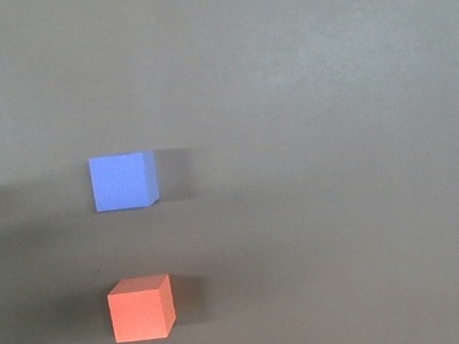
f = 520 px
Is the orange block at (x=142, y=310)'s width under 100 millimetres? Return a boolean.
true
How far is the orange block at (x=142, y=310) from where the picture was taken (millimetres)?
Roughly 596 millimetres.
